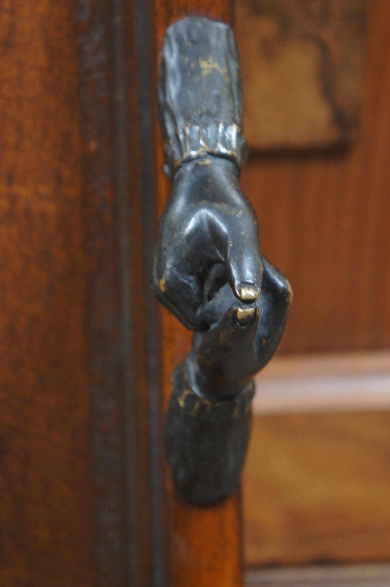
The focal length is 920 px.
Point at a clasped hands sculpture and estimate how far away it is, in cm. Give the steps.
Pixel: (212, 260)
Opposite edges: (201, 21), (219, 496)
Span in pixels = √((219 − 201)² + (496 − 21)²) = 475 px
Physical span ≈ 16.0 cm
Depth = focal length × physical span / span in pixels = 920 × 16.0 / 475 = 31.0 cm
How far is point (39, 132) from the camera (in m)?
0.382
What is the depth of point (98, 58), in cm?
38.1
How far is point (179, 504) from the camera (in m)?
0.362
